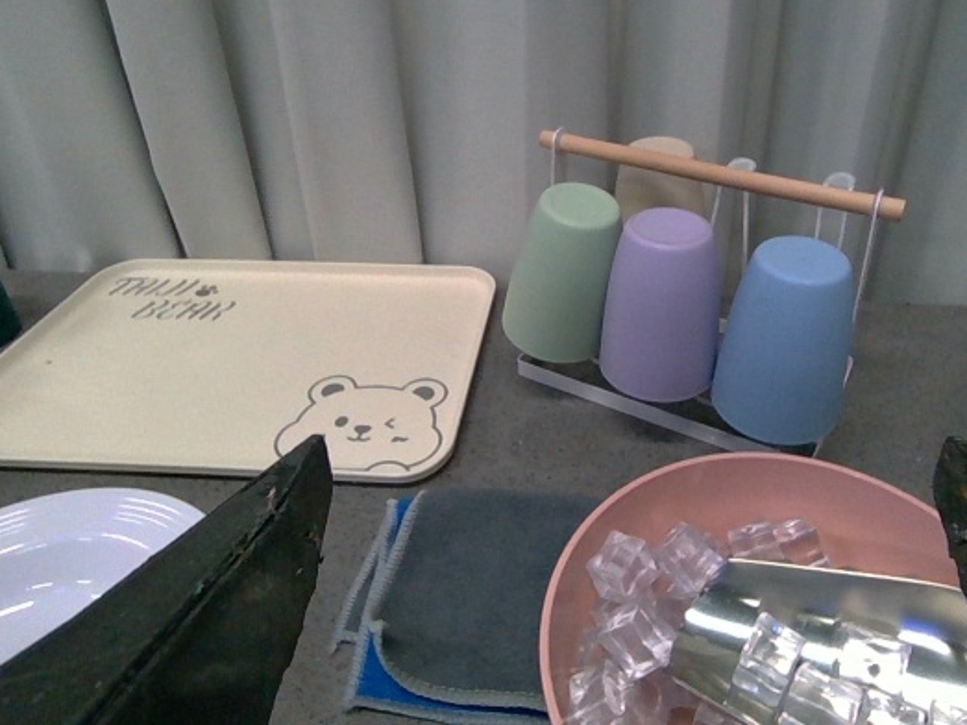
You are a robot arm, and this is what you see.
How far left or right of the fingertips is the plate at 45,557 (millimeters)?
Left: 298 mm
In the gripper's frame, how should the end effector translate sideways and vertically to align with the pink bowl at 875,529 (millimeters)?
Right: 142 mm, down: 202 mm
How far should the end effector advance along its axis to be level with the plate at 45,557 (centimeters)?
20 cm
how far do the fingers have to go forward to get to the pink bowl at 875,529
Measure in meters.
0.17 m
